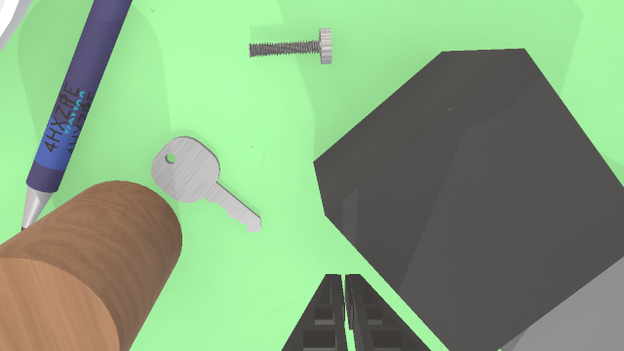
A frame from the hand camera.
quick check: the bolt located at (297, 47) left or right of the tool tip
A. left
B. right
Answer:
A
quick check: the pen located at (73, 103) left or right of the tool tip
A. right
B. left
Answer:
B
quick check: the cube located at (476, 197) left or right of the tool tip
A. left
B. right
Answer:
B
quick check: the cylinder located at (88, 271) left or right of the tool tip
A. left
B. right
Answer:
A
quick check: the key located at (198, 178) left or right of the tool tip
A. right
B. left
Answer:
B
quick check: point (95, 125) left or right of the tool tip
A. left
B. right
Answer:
A
